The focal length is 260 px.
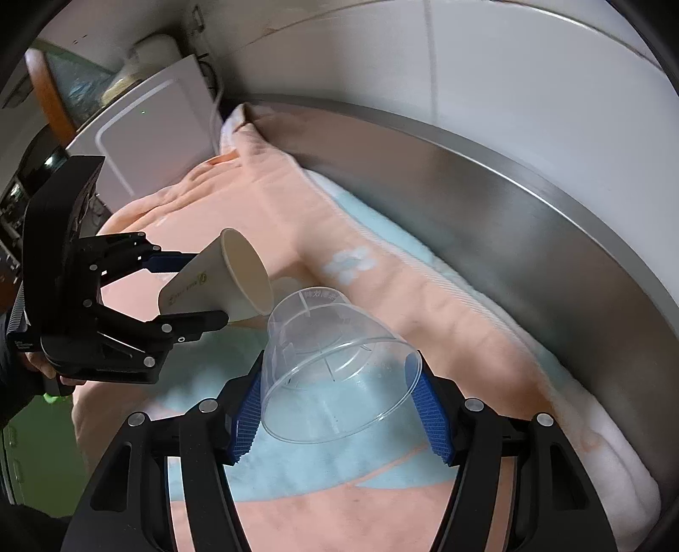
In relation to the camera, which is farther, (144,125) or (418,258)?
(144,125)

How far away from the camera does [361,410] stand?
0.385 ft

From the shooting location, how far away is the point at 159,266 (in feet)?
0.604

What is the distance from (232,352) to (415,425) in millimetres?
162

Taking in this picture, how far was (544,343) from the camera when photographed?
0.471ft

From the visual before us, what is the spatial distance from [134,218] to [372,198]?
448mm

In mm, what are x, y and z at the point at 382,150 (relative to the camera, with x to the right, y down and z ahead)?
(35, -111, 187)

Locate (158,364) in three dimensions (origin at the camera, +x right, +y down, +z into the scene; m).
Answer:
(-0.105, 0.044, 0.121)

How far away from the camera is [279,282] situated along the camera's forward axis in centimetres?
24.6

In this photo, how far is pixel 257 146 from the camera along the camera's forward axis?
1.133 ft

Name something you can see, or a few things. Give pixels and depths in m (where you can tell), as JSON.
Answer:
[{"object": "towel", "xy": [297, 238], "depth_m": 0.255}, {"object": "white appliance", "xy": [144, 140], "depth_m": 0.316}, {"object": "clear plastic cup", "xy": [335, 361]}]

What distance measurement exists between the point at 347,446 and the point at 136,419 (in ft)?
0.460

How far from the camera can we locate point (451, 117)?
5.46 inches

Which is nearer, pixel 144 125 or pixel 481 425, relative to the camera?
pixel 481 425

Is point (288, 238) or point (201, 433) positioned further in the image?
point (288, 238)

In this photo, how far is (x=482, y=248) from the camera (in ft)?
0.522

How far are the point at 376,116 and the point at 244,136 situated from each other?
0.914ft

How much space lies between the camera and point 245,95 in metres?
0.372
